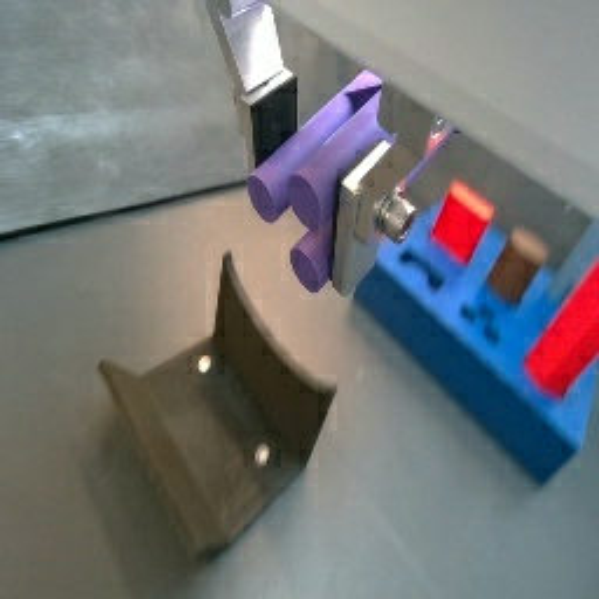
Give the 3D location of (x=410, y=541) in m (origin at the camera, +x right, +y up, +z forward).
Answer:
(0.088, -0.136, 0.272)

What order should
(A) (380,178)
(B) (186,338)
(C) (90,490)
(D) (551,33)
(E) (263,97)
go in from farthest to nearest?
(B) (186,338) > (C) (90,490) > (E) (263,97) > (A) (380,178) > (D) (551,33)

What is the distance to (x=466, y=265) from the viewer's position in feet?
1.43

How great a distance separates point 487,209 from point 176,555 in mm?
405

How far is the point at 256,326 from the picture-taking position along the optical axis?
27.8 cm

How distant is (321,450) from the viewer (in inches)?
11.68

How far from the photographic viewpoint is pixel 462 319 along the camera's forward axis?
1.208 feet

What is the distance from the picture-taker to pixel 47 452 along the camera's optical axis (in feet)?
0.79

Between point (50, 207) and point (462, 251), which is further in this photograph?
point (462, 251)

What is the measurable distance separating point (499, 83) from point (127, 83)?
44.1 centimetres

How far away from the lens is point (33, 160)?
0.35m

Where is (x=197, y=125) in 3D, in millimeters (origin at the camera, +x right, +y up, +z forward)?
(-121, 167, 463)

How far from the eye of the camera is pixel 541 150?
6.3 centimetres

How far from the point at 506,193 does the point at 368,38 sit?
545 millimetres

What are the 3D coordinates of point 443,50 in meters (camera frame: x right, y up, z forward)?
(0.028, 0.035, 0.068)

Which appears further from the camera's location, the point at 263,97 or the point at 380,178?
the point at 263,97

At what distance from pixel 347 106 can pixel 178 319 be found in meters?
0.24

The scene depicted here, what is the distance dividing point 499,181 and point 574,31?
55.1cm

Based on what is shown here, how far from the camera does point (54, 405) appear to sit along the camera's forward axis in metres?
0.26

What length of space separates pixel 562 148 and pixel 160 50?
478 mm

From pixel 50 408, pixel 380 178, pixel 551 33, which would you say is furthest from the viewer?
pixel 50 408

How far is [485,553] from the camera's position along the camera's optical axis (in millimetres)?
282

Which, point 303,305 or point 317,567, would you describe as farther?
point 303,305
